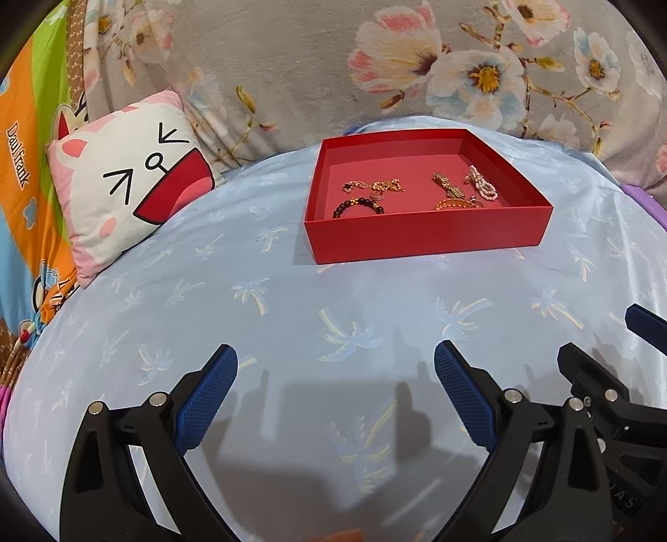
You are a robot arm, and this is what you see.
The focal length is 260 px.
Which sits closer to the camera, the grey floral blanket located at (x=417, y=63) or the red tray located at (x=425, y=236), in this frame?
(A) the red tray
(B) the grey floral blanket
A
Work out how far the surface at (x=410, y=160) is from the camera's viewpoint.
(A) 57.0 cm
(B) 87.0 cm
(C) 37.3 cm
C
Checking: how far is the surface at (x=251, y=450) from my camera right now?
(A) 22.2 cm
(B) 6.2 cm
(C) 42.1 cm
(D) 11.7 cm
D
